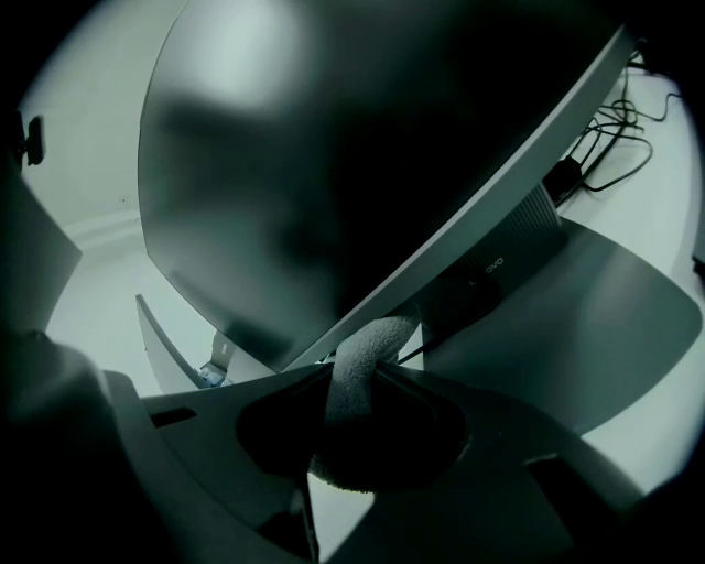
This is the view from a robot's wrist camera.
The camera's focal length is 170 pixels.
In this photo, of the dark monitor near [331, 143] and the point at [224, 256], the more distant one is the point at [224, 256].
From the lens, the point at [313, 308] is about 12.3cm away.
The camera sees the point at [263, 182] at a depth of 8.0cm.
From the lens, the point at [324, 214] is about 8.1cm away.
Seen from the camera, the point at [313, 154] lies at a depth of 6.6cm.
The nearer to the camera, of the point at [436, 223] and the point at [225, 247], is the point at [436, 223].
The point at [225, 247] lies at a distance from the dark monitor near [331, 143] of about 11.1cm.
